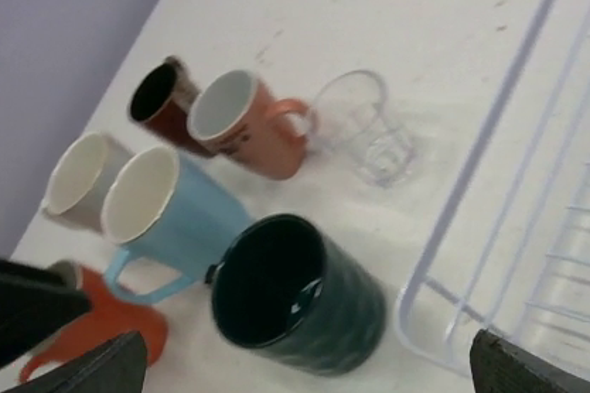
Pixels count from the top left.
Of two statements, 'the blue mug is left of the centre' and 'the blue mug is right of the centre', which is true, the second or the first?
the first
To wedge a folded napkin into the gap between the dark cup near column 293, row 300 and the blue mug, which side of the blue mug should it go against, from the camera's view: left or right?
right
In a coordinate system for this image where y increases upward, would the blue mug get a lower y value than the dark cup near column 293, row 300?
no
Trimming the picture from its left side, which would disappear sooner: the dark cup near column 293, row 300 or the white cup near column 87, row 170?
the white cup
